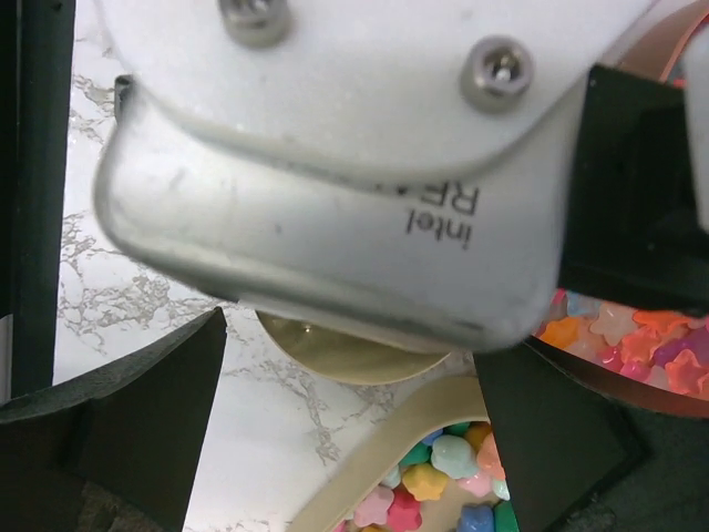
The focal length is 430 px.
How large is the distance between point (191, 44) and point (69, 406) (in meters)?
0.071

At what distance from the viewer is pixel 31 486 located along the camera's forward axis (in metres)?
0.062

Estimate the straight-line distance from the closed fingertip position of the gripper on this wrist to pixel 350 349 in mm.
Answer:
11

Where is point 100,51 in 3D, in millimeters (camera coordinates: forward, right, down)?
(193, -114, -97)

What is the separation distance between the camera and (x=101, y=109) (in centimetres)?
20.0

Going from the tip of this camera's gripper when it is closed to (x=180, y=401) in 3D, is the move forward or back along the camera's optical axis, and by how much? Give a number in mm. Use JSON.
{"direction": "back", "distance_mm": 36}

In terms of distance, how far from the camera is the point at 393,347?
0.154 m

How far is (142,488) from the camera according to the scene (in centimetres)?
9.3

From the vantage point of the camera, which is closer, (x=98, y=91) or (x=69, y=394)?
(x=69, y=394)

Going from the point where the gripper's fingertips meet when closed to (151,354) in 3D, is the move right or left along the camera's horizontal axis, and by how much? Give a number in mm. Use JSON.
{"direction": "left", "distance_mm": 49}

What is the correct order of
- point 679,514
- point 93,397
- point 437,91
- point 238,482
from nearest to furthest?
point 437,91, point 679,514, point 93,397, point 238,482

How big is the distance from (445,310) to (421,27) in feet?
0.072

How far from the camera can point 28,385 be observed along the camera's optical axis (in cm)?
25.6

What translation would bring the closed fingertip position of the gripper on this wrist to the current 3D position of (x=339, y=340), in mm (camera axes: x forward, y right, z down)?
(6, -3, 6)

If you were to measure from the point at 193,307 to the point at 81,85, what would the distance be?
116mm

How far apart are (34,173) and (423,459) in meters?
0.248

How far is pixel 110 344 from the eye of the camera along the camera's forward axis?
9.22 inches

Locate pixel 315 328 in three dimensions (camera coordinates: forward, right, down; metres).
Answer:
(0.155, -0.013, 0.022)

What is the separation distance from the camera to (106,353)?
0.774 feet

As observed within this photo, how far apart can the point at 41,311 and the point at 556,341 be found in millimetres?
276

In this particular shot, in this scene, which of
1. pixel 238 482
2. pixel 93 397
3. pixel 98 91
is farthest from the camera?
pixel 238 482

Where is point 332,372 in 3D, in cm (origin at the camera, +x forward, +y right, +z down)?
(15.5, -0.7, 3.8)

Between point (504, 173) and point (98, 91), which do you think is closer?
point (504, 173)

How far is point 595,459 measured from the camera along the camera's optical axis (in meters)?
0.075

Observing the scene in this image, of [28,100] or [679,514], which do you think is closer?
[679,514]

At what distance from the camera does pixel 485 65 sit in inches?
1.30

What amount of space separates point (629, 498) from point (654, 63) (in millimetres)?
154
